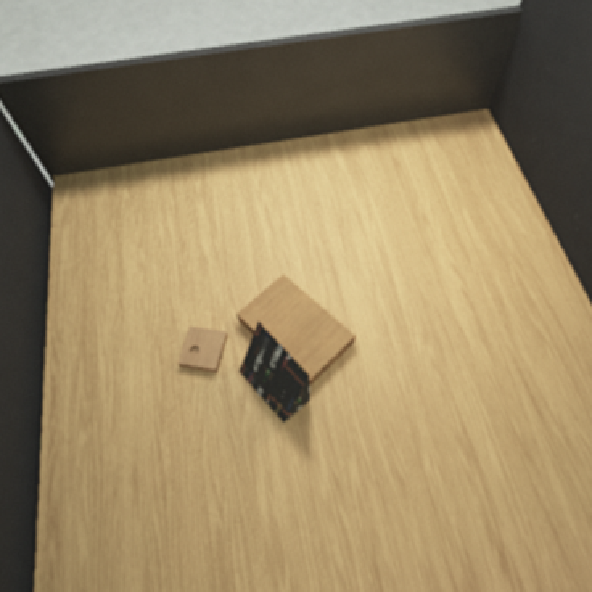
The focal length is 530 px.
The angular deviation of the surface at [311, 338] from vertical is 90°.
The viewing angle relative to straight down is 29°.
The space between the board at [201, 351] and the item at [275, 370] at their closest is 0.04 meters.
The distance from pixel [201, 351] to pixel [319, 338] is 0.22 meters.
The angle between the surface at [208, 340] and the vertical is 89°.
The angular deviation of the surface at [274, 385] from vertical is 27°.
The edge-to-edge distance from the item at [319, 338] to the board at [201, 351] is 0.04 meters.
